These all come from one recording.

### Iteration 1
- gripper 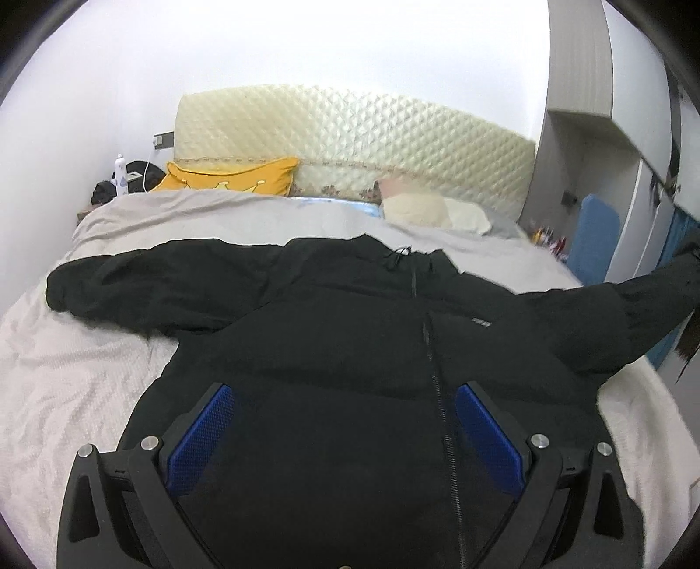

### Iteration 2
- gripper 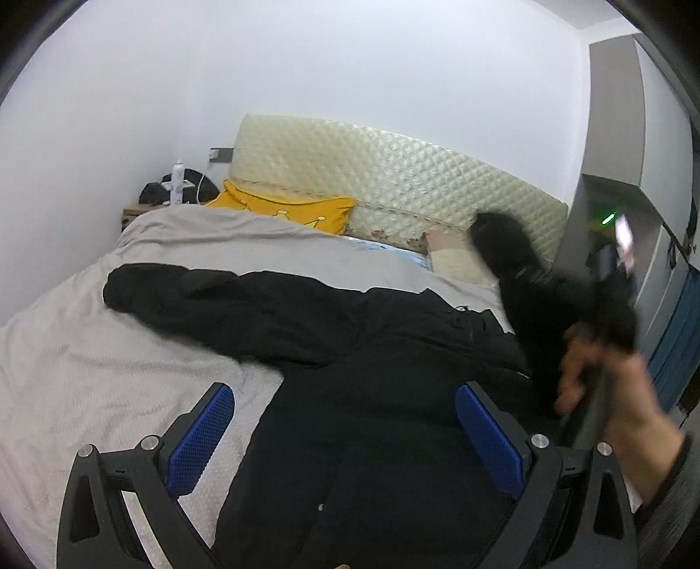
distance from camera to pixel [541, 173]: 1024 mm
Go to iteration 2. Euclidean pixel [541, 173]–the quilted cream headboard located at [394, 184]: 847 mm
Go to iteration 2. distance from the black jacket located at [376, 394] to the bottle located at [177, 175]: 1138 mm
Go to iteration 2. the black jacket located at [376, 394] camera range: 316 mm
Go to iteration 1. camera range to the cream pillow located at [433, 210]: 871 mm
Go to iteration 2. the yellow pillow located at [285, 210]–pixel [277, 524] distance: 1042 mm
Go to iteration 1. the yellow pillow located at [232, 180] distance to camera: 884 mm
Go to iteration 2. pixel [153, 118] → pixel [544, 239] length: 2136 mm
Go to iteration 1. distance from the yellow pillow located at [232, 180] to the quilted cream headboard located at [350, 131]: 519 mm
